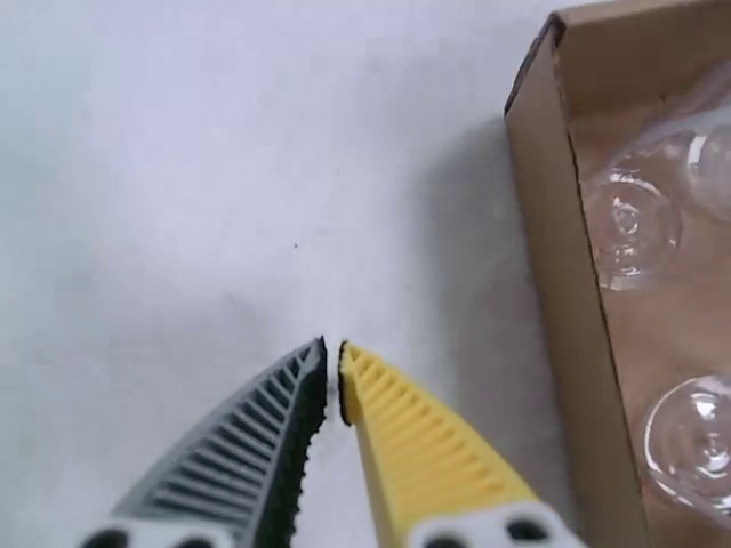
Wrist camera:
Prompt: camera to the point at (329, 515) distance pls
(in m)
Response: 0.152 metres

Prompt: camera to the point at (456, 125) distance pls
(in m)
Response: 0.166 metres

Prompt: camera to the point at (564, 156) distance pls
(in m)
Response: 0.120 metres

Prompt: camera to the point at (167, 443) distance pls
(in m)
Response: 0.156 metres

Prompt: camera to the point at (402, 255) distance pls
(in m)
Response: 0.161 metres

